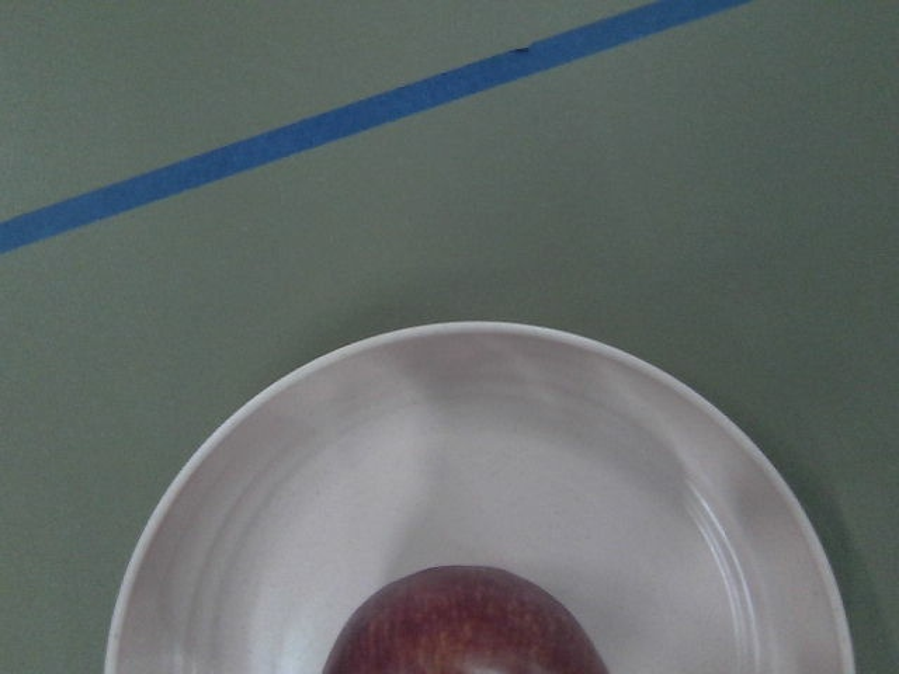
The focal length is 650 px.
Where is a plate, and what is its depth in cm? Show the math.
Position in the image: (535, 452)
Edge pixels: (163, 498), (794, 498)
Span in pixels = 794 - 163 = 631 px
Physical span ≈ 17.2 cm
Depth = focal length * physical span / span in pixels = 650 * 17.2 / 631 = 17.7 cm
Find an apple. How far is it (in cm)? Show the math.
Position in the image: (447, 618)
Edge pixels: (349, 619), (575, 619)
Span in pixels = 575 - 349 = 226 px
Physical span ≈ 5.4 cm
Depth = focal length * physical span / span in pixels = 650 * 5.4 / 226 = 15.5 cm
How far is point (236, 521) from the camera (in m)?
0.191
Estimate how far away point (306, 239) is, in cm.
20.9
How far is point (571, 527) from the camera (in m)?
0.196
